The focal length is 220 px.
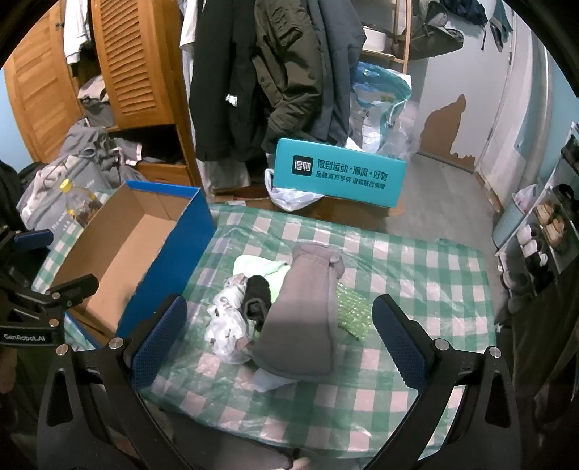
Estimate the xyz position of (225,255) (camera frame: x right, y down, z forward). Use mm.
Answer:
(-99, 40, 393)

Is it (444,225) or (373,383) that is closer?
(373,383)

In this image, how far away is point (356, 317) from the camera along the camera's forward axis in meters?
0.326

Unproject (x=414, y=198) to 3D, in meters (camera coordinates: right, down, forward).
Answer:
(0.739, -0.194, 1.067)

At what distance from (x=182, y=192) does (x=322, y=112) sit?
1.287 feet

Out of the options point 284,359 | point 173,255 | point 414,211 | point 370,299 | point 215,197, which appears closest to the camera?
point 284,359

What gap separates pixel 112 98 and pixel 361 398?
49.64 inches

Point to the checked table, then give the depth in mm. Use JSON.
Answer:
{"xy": [416, 282], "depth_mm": 362}

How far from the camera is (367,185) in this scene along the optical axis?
1.778 feet

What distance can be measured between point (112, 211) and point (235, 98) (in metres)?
0.450

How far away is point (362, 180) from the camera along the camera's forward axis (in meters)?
0.539

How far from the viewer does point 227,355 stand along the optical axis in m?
0.267

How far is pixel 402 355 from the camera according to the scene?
0.070 meters

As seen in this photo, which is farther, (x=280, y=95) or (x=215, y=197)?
(x=215, y=197)

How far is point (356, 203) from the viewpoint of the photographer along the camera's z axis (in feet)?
1.958

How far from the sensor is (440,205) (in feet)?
3.408

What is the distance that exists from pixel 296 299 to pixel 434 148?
1.682 meters

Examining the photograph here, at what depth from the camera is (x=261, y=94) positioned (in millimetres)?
554
